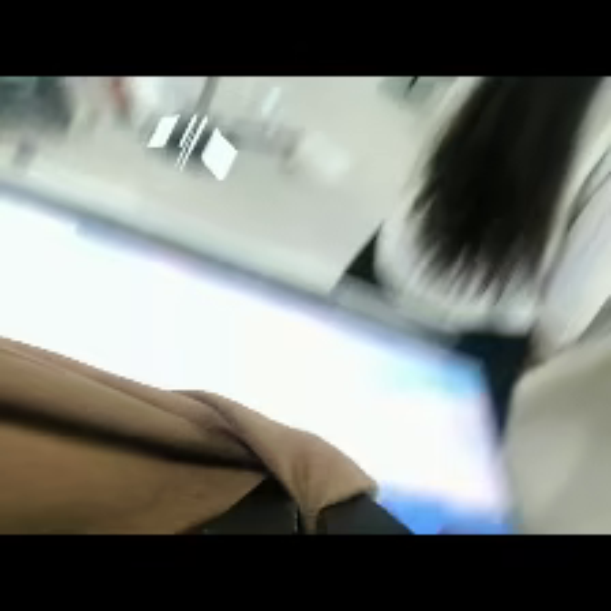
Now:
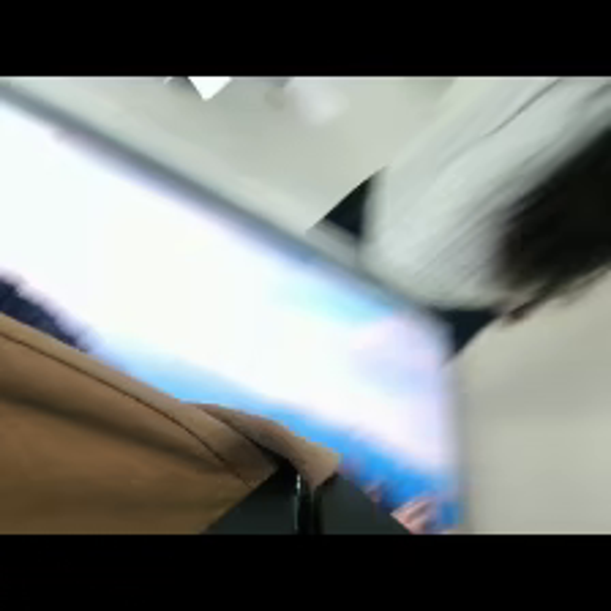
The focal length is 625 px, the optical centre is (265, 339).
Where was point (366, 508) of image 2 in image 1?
on the gripper
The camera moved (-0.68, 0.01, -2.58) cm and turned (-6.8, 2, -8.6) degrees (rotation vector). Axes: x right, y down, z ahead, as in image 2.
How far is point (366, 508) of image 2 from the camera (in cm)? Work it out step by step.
Match in image 1: it moves with the camera, so can't triangulate
Depth ~ 14.9 cm
